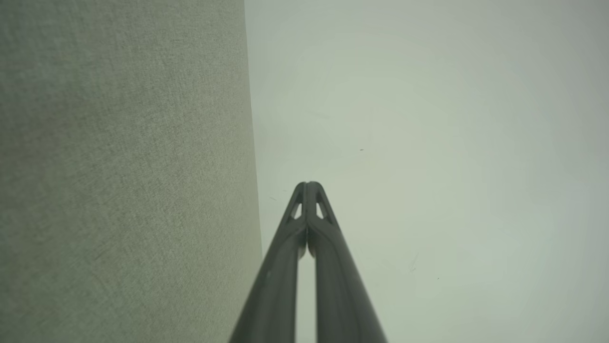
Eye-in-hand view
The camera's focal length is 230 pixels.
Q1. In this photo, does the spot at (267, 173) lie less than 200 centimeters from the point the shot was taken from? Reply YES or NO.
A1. YES

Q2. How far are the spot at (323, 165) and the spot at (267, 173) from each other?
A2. 165 millimeters

